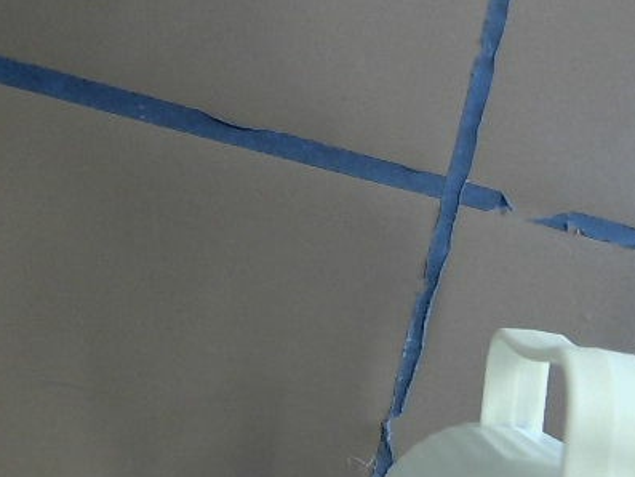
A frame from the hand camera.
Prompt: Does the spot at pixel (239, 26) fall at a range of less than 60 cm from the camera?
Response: yep

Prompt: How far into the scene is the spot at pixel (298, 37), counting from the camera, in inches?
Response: 12.1 in

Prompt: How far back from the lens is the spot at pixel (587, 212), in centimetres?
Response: 34.2 cm

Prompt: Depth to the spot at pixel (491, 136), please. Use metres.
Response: 0.329 m

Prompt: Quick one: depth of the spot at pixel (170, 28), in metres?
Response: 0.298 m

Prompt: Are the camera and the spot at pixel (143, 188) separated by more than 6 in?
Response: yep

